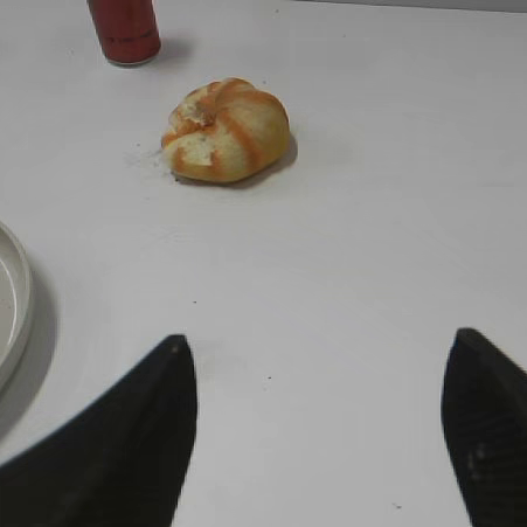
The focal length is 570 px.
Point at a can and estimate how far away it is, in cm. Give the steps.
Pixel: (123, 30)
Edges: (97, 36), (157, 23)
Size in the image = sqrt((157 - 97)^2 + (36 - 23)^2) = 61 px
True size: about 5.6 cm
Depth = focal length * true size / size in the image = 570 * 5.6 / 61 = 52.3 cm
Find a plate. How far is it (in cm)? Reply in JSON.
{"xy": [0, 304], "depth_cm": 37.8}
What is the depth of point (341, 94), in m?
0.517
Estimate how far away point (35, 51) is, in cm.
57.4
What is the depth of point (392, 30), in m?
0.579
